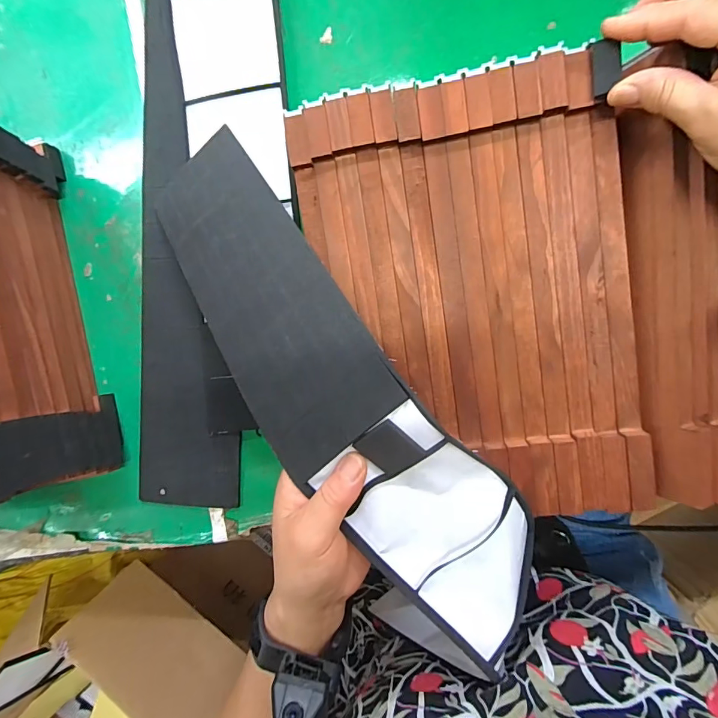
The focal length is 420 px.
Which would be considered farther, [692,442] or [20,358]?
[20,358]

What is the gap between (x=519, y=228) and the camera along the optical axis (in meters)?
0.284

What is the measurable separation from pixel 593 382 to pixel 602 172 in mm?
137

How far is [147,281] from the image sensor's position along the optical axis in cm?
38.6

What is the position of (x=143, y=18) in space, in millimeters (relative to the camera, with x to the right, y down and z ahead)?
(-198, -313, 388)

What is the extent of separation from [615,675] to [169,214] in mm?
459

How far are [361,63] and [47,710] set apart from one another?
3.242 feet

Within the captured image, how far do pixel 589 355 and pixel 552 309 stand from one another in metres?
0.040

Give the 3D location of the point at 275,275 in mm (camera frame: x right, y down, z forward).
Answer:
(-58, -58, 293)

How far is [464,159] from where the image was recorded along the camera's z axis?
0.930 feet

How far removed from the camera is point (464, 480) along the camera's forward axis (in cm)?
26.4

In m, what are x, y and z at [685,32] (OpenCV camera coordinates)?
(0.169, -0.170, 0.219)

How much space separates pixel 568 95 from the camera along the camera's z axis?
262 millimetres

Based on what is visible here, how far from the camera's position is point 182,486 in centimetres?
38.4

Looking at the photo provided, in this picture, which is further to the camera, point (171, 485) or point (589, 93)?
point (171, 485)

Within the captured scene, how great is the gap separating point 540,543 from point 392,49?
1.560 ft

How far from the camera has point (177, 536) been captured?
1.277 ft

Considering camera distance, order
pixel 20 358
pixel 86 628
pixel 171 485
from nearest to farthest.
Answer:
pixel 20 358 < pixel 171 485 < pixel 86 628

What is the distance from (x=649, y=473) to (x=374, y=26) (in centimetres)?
40.8

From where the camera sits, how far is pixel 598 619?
0.287 m

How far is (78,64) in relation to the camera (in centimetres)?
40.3

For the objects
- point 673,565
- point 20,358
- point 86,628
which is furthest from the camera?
point 673,565

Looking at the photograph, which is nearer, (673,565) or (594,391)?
(594,391)
